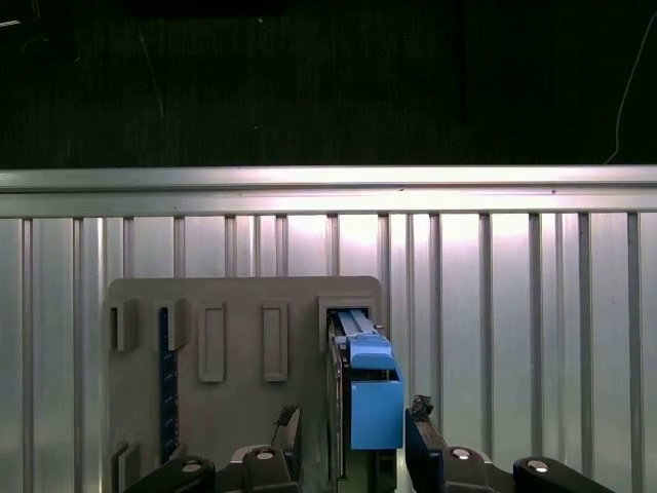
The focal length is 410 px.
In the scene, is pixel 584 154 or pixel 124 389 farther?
pixel 584 154

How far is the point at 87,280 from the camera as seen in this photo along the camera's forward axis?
0.31 m

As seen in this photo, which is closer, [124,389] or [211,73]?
[124,389]

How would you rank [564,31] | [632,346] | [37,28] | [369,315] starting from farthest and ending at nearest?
1. [564,31]
2. [37,28]
3. [632,346]
4. [369,315]

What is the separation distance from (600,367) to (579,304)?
0.169 feet

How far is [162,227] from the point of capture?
0.31 metres

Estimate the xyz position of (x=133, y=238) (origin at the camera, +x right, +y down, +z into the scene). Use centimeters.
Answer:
(-15.1, -1.0, 31.4)

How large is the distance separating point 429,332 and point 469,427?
0.266 ft

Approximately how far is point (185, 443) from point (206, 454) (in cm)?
1.8

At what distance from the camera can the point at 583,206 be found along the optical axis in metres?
0.32

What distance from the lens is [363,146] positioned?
1123mm

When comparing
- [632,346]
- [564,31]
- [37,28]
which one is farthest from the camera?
[564,31]

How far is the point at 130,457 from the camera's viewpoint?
0.29 metres

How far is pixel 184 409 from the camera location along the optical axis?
0.996ft

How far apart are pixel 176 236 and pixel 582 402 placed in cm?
34.3

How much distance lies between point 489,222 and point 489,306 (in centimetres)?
6.6

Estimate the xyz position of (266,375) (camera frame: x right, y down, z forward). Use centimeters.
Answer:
(-4.6, 9.1, 29.6)

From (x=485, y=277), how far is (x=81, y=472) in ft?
1.14

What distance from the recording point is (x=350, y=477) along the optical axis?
0.524 ft

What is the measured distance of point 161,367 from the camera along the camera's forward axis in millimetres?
281

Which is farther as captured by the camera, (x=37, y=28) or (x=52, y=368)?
(x=37, y=28)

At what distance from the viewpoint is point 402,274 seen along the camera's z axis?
0.32m

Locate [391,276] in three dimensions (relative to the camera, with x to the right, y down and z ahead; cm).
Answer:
(4.9, 2.0, 31.5)
